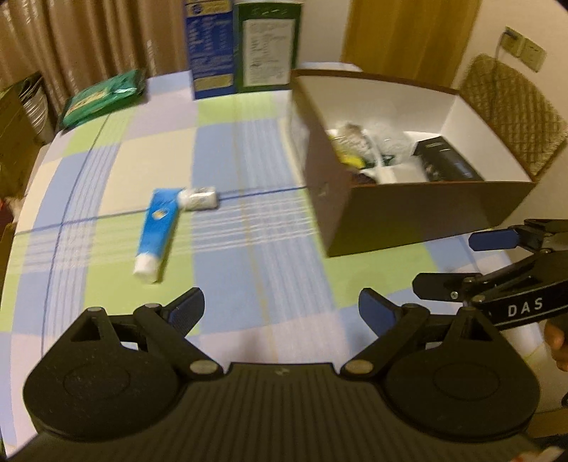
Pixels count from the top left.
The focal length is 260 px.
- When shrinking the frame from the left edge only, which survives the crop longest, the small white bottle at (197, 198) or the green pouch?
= the small white bottle
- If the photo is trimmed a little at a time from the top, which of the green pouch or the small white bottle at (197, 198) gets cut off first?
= the green pouch
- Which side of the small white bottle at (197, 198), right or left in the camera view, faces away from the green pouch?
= right
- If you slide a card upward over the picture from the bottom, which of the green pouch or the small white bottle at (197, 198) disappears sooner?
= the small white bottle
